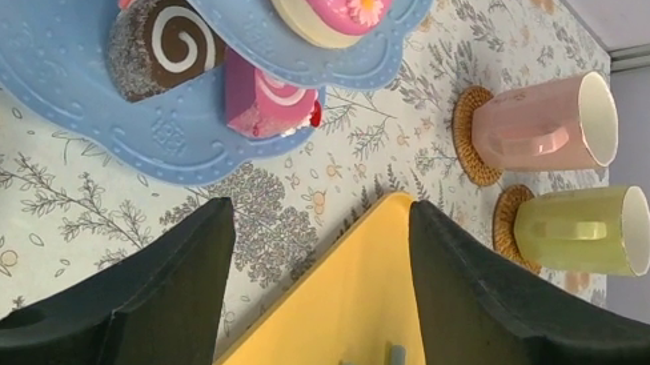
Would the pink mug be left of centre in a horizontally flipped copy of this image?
yes
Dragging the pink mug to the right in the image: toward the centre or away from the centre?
away from the centre
